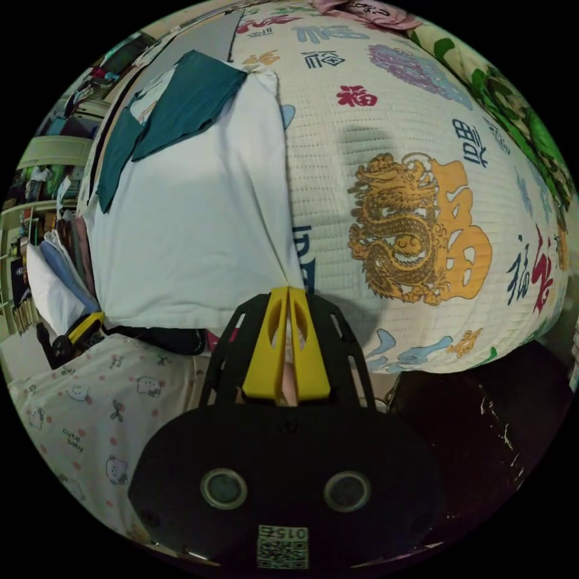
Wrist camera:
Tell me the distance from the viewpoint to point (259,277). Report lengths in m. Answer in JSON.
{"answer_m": 0.450}
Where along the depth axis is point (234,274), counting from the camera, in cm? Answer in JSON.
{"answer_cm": 45.6}
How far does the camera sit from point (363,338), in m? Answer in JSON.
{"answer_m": 0.455}
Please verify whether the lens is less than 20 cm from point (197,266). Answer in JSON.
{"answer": false}
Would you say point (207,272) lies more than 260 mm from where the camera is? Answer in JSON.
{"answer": true}
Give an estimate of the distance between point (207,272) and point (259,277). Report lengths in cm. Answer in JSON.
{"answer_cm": 16.2}
